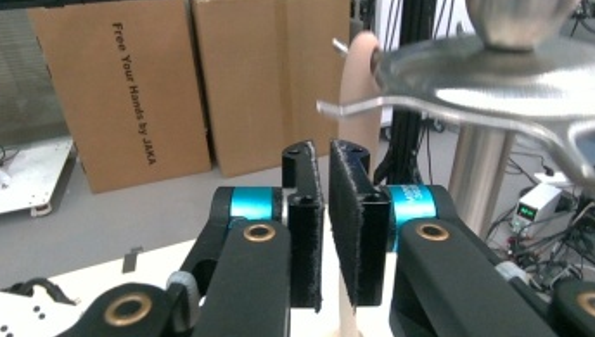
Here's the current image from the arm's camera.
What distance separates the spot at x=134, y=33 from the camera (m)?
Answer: It's 1.600 m away.
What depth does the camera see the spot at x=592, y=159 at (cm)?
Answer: The depth is 205.0 cm.
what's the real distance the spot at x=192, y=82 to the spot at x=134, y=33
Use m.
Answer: Somewhere around 0.334 m.
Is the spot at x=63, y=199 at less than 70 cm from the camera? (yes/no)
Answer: No
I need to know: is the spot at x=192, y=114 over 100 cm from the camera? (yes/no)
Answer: Yes
